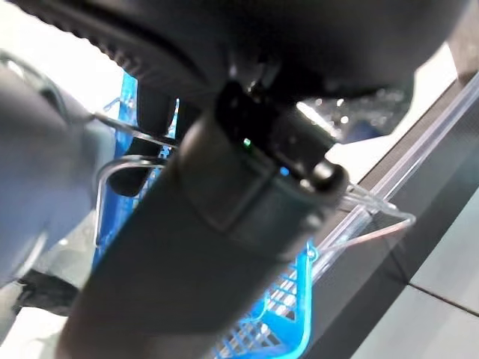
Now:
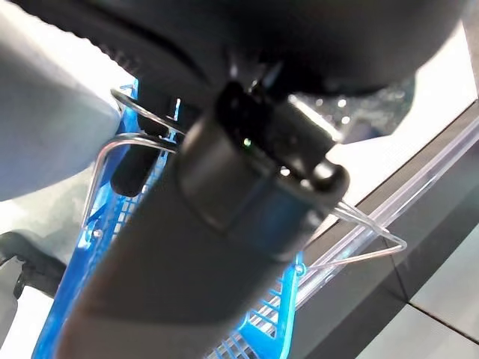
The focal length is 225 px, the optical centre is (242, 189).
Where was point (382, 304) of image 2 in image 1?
[382, 288]
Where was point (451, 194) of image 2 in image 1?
[439, 173]
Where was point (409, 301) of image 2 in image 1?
[409, 282]
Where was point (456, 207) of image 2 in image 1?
[445, 186]
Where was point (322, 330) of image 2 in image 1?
[326, 318]
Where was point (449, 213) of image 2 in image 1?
[439, 192]
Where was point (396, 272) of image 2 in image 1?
[392, 256]
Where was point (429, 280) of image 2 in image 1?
[427, 260]
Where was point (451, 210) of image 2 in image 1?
[441, 189]
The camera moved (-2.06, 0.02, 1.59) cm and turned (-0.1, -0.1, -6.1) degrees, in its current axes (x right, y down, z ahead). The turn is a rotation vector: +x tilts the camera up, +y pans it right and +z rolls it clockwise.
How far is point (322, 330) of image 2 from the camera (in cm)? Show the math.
Match in image 1: (326, 318)
Lens distortion: small
Without the rotation = (326, 318) rotated by (0.1, 0.1, 6.1) degrees = (312, 326)
Parallax in x = 312 - 322 = -10 px
Pixels from centre = 312 - 242 = 70 px
Depth = (focal length * move right - pixels from centre * move ahead) / parallax = (225 * (-2.06) - 70 * 1.59) / (-10) = (-463.5 - 111.3) / (-10) = -574.8 / (-10) = 57.5 cm
